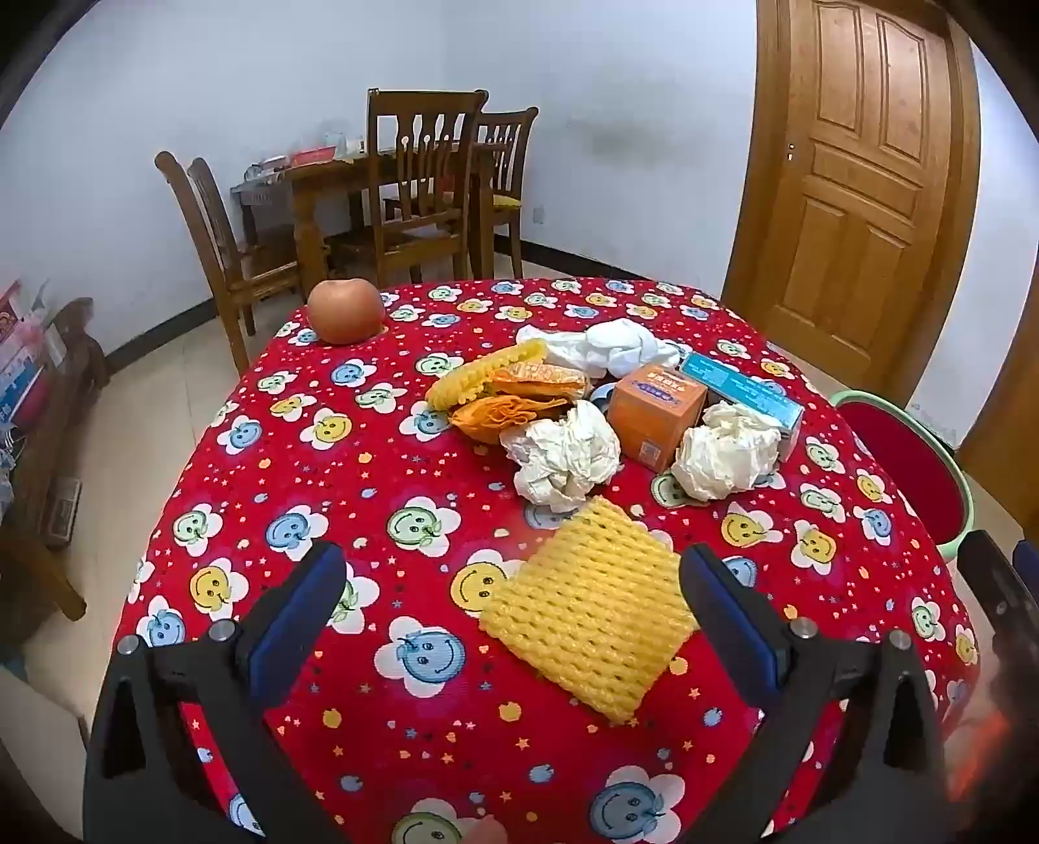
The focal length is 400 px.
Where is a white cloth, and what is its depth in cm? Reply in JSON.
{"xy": [568, 455], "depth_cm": 18.9}
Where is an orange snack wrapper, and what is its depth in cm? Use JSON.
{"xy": [528, 379], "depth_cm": 20.4}
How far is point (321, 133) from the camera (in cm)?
150.3
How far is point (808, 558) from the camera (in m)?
0.176
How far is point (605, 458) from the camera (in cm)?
20.0
